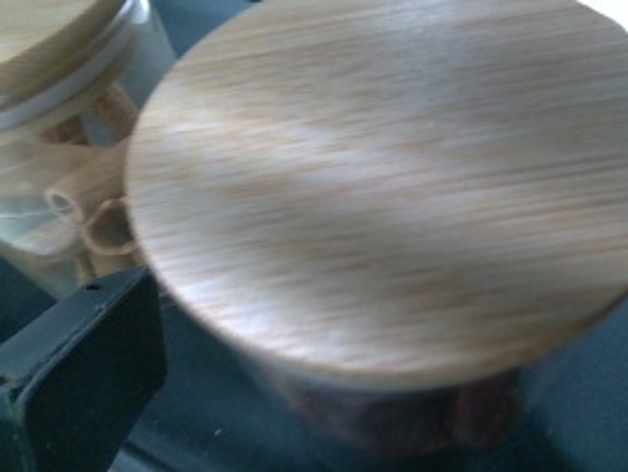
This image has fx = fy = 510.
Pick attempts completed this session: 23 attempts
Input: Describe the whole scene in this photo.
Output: Two clear jars with round, light wooden lids sit on a dark surface, seen from above in a slightly blurry view. The nearer jar has dark reddish contents, and the one at the upper left holds tan, tube-shaped pieces. A black gripper part shows at the lower left.
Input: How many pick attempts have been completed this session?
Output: 23 attempts
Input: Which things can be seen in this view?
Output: Two clear jars with wooden lids, tan tube-shaped pieces, dark reddish contents, a dark surface and a black gripper part.
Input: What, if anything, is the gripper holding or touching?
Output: The gripper doesn't appear to be holding anything.
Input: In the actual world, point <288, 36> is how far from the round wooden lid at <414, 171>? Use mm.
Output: 33 millimeters.
